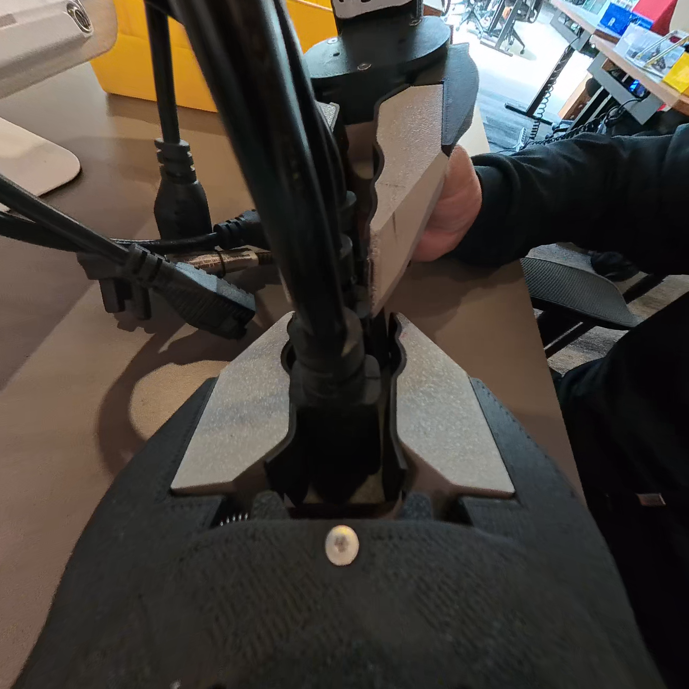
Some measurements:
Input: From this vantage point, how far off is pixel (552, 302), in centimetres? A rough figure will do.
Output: Roughly 39 cm from the viewpoint.
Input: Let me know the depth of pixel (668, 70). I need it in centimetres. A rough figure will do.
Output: The depth is 157 cm.
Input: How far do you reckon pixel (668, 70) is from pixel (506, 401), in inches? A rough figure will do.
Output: Around 103 in.
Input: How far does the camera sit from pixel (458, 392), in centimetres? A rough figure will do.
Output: I'd say 9 cm.
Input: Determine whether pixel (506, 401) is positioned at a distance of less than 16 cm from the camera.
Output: No
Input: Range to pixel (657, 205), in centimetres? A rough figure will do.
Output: Roughly 25 cm from the viewpoint.
